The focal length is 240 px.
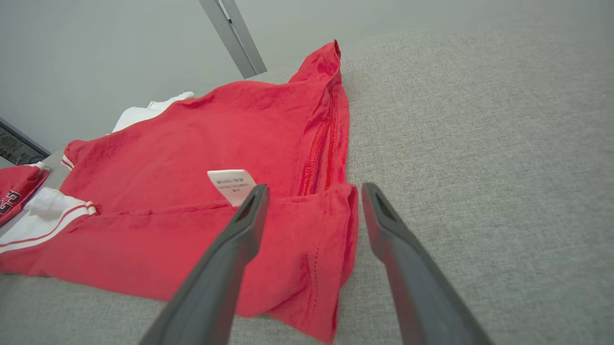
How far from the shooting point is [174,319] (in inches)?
2.14

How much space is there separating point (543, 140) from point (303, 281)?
17.5cm

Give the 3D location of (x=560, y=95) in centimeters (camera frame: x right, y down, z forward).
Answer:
(18.8, -5.7, 16.7)

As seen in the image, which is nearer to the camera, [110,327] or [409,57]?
[110,327]

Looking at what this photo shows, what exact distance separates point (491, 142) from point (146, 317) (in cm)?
26.6

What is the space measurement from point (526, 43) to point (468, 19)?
0.092 metres

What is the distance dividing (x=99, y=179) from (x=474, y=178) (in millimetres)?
394

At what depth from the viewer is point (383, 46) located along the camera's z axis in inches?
11.90

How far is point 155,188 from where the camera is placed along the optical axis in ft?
0.761

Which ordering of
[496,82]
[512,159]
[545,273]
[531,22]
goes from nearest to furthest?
[545,273] < [512,159] < [496,82] < [531,22]

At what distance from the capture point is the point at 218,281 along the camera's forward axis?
0.065 metres

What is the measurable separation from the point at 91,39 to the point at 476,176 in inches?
36.38

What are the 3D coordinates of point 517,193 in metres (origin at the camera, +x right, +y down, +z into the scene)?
(0.121, 0.012, 0.133)

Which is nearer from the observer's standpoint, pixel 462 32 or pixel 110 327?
pixel 110 327

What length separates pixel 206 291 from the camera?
0.201 feet

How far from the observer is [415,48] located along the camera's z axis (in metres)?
0.269

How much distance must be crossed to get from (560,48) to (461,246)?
22.4 centimetres

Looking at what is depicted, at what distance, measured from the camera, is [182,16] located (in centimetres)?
58.0

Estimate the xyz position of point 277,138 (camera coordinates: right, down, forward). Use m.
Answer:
(-0.027, -0.031, 0.222)

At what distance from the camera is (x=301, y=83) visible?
0.236 m

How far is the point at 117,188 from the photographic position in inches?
10.25

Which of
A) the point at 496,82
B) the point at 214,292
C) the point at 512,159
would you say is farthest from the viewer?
the point at 496,82

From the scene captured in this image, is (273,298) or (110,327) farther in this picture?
(110,327)
